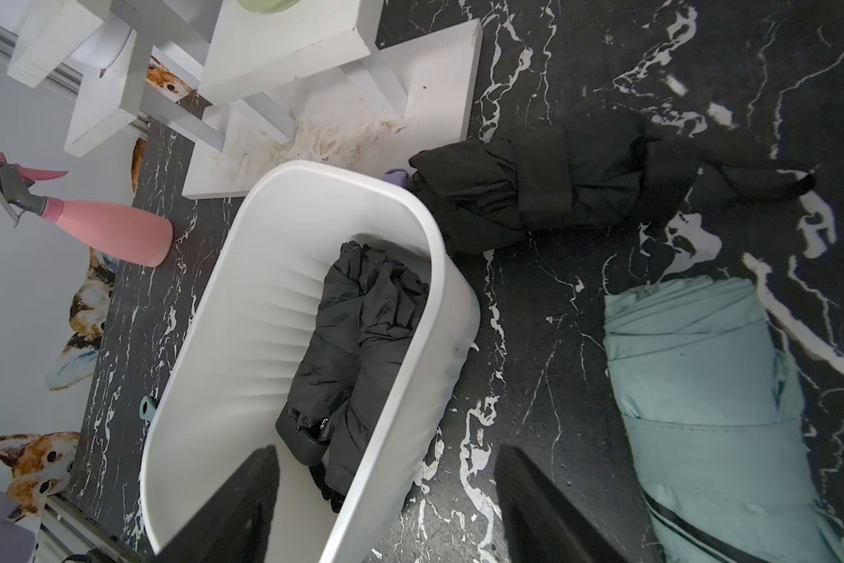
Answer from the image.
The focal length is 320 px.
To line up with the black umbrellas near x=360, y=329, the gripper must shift left.
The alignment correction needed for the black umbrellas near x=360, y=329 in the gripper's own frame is 2.2cm left and 5.0cm down.
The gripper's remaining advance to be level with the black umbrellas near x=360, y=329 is 13.9cm.
